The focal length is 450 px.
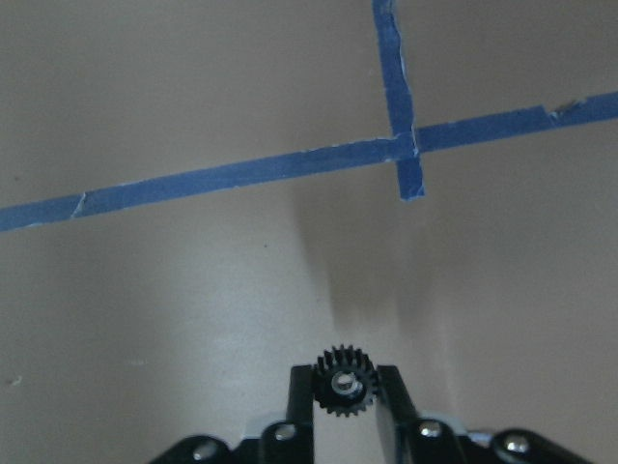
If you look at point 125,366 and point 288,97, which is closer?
point 288,97

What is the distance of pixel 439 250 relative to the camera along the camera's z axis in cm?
18.4

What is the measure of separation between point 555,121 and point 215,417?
18.9 cm

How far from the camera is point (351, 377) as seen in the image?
14.6 centimetres

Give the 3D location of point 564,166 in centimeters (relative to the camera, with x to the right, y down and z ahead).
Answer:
(10.0, -2.6, 17.7)

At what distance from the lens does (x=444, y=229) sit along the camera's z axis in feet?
0.601

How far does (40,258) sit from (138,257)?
0.147 feet

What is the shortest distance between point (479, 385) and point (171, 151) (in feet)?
0.535

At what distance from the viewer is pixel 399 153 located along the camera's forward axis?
18.0 cm

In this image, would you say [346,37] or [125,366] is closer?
[346,37]

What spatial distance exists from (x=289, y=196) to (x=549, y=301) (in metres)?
0.115

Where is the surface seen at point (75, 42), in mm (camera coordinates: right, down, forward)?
(-96, -78, 183)

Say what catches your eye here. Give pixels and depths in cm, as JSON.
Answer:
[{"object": "small black toothed bearing gear", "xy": [345, 384], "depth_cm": 14.6}]

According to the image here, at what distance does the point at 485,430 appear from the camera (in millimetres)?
194

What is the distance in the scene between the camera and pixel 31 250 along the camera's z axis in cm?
19.6

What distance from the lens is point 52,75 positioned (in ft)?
0.608

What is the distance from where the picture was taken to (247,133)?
18.3 centimetres
